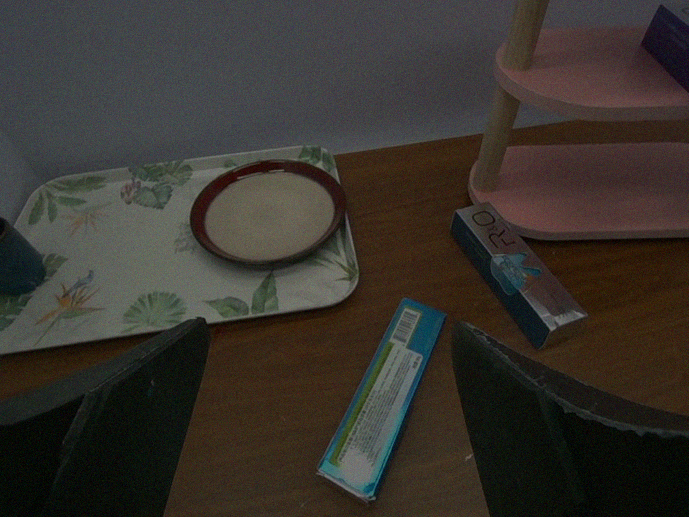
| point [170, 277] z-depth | 50.9 cm |
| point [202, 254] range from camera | 53.1 cm |
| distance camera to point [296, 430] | 39.2 cm |
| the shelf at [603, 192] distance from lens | 54.8 cm |
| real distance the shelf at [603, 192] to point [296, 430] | 48.4 cm |
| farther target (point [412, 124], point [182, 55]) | point [412, 124] |
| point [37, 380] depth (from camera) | 43.4 cm |
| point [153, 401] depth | 10.6 cm |
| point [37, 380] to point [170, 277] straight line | 16.9 cm |
